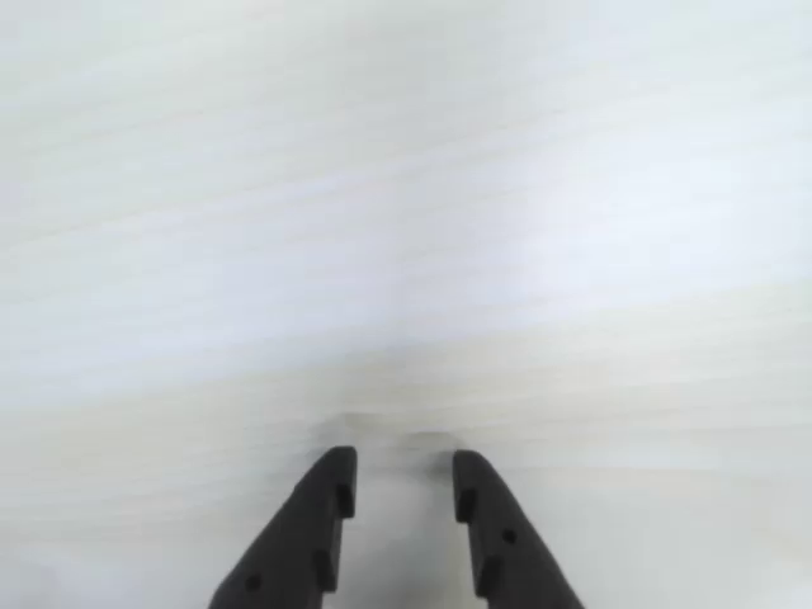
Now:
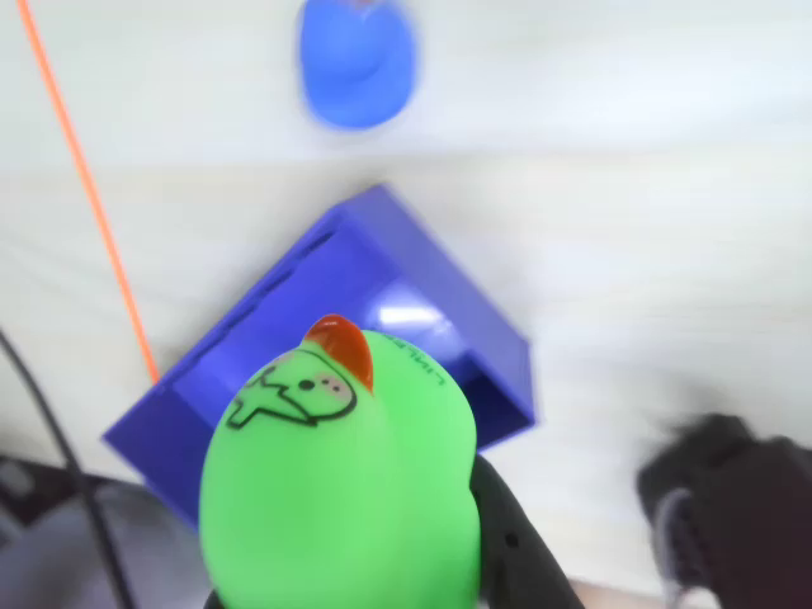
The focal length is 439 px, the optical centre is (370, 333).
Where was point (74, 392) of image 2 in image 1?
out of view
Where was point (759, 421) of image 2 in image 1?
out of view
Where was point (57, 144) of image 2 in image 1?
out of view
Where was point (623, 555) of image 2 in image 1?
out of view
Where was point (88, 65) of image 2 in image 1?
out of view
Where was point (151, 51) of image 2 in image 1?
out of view
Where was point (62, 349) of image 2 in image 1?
out of view
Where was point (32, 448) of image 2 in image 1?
out of view
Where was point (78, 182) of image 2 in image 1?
out of view
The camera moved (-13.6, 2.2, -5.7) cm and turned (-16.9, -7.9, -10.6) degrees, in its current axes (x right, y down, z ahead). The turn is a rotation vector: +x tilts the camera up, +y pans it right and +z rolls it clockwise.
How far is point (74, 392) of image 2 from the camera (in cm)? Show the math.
Match in image 1: out of view, so can't triangulate
Estimated depth ≈ 32.5 cm
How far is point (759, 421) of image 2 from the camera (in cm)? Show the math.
Match in image 1: out of view, so can't triangulate
Estimated depth ≈ 19.1 cm
